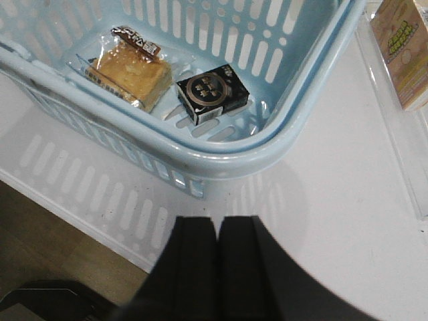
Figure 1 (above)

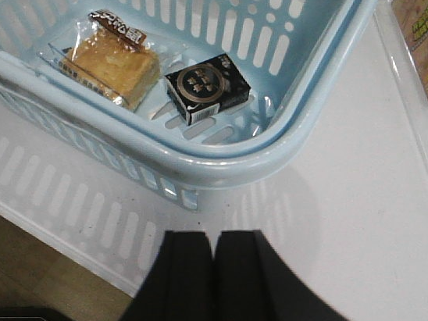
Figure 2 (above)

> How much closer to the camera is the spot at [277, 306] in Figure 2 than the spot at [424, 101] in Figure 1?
0.34 metres
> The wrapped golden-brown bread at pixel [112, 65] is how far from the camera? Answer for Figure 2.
0.37 metres
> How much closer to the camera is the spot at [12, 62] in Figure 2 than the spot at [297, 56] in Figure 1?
0.13 metres
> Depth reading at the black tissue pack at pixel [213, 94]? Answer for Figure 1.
0.40 metres
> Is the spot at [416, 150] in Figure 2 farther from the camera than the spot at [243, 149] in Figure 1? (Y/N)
Y
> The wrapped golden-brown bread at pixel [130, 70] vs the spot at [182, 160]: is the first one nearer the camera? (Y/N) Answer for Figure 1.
N
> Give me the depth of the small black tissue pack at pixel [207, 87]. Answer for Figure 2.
0.40 metres
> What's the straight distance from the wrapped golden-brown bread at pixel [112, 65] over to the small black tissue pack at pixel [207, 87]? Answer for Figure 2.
0.10 metres
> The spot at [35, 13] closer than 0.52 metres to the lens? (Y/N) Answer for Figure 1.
Y
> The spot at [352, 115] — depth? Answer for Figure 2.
0.43 metres
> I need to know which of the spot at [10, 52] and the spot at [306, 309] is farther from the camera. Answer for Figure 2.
the spot at [10, 52]
